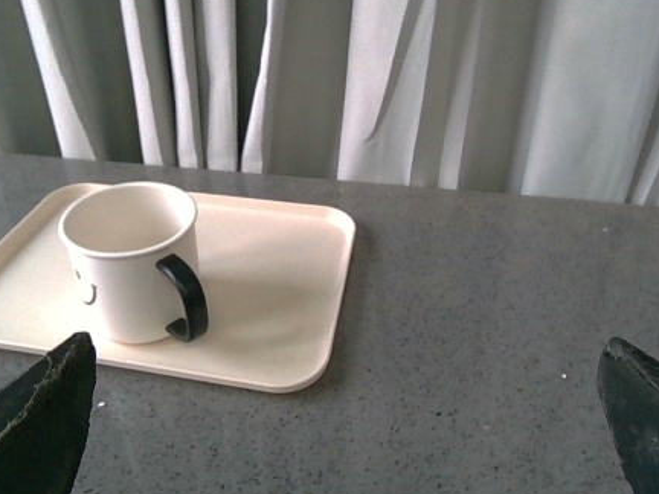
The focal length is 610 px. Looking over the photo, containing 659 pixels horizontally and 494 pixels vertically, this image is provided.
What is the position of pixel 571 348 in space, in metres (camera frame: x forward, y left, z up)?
(0.455, -0.176, -0.074)

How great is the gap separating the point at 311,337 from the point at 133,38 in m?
0.349

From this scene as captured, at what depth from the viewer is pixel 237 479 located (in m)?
0.357

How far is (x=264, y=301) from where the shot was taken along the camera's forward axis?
19.07 inches

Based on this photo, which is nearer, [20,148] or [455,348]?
[455,348]

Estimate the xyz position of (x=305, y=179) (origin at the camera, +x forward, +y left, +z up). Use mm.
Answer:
(655, 26, 74)

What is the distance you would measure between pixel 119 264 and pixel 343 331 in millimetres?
172

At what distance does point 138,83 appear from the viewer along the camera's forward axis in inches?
24.00

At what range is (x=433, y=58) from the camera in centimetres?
54.0

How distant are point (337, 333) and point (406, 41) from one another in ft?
0.861

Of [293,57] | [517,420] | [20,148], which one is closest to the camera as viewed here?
[517,420]

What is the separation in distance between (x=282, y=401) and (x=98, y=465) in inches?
4.70

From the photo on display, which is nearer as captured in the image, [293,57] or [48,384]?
[48,384]

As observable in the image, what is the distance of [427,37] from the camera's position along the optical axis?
1.719 ft

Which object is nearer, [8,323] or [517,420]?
[517,420]

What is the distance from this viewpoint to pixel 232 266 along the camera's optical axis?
52.1 cm

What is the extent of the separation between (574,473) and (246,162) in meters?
0.436

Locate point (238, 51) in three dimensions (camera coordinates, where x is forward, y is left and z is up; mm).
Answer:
(592, 91, 195)

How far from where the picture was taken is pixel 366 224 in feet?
1.915

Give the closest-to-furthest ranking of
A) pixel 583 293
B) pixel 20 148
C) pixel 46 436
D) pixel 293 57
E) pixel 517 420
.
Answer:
pixel 46 436 → pixel 517 420 → pixel 583 293 → pixel 293 57 → pixel 20 148

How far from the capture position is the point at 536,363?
44.1 centimetres

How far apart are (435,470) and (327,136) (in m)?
0.378

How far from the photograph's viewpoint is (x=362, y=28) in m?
0.537
